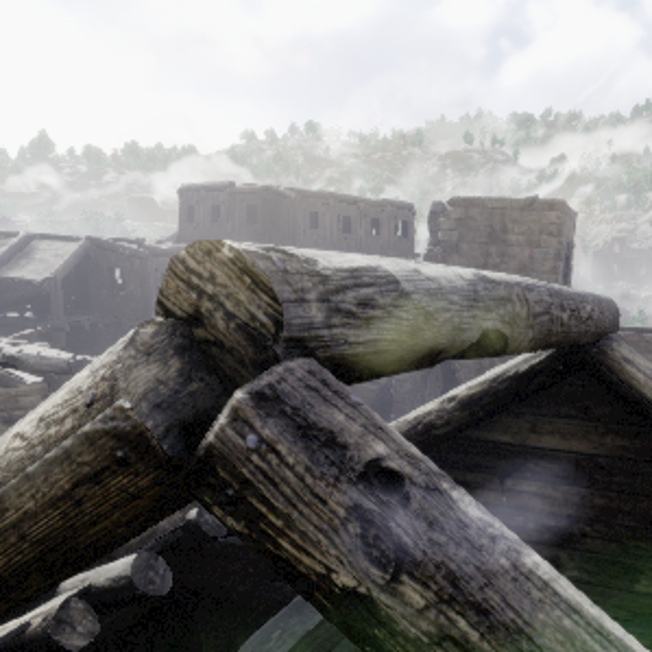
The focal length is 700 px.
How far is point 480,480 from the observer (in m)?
6.28

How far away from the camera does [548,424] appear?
235 inches

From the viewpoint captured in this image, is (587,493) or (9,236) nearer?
(587,493)

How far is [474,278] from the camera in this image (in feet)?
10.2

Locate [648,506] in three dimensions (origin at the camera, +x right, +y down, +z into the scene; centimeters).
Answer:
(281, 157, 555)

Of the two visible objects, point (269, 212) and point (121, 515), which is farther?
point (269, 212)

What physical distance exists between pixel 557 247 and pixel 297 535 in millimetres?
24289

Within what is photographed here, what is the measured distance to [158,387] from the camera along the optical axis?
5.73 feet

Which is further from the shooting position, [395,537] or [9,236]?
[9,236]

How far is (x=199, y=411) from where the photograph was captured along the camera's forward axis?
5.92ft

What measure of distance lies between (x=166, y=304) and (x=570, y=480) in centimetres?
488

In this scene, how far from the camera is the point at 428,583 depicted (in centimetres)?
141

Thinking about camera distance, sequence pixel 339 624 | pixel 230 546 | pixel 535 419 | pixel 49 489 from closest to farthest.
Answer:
pixel 339 624
pixel 49 489
pixel 535 419
pixel 230 546

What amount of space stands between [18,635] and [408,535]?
3.50 metres

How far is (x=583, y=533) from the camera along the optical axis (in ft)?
19.1

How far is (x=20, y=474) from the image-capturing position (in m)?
1.84

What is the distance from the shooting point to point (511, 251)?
81.6ft

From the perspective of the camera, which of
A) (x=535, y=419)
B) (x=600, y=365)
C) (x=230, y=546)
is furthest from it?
(x=230, y=546)

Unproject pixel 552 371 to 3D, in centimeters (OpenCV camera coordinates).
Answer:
(199, 40, 583)

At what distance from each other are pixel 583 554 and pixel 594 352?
1.86 meters

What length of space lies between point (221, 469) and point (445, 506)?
51 centimetres

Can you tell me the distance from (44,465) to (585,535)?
5239 millimetres

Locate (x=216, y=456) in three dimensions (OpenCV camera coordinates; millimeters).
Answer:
(-234, 303, 1614)
